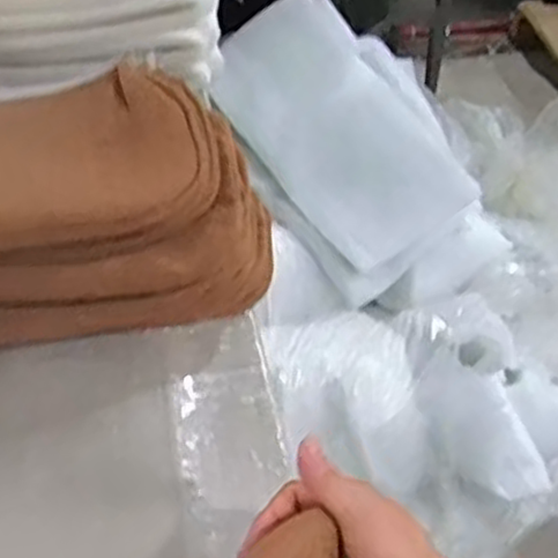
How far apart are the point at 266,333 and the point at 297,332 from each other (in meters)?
0.053

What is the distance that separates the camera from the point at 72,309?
766 mm

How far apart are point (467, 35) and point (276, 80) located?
1156mm

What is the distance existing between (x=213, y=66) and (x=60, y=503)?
0.565m

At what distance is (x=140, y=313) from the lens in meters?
0.780

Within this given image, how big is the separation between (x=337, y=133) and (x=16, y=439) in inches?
33.14

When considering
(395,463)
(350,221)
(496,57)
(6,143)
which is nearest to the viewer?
(6,143)

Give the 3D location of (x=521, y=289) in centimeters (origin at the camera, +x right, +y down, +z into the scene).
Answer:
(41.5, 1.7, 138.4)

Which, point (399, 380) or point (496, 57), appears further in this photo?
point (496, 57)

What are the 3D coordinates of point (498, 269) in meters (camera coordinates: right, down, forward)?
(0.395, -0.017, 1.452)

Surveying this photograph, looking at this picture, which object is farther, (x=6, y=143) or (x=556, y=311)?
(x=556, y=311)

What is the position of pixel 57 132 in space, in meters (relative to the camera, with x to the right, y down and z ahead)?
(-0.223, -0.148, 0.808)

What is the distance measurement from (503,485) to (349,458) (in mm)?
236

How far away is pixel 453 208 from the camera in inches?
54.83

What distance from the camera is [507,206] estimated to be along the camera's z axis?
167.7 cm

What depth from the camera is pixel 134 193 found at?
0.736m

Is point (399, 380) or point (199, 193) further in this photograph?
point (399, 380)

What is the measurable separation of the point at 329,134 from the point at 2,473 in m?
0.869

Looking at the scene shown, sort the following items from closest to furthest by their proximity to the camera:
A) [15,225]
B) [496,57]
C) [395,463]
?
[15,225] → [395,463] → [496,57]

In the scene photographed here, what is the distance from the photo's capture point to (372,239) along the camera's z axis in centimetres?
137.2

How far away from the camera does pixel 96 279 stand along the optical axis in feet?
2.439

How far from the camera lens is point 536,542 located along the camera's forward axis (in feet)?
4.877

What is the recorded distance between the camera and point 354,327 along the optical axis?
4.070 ft
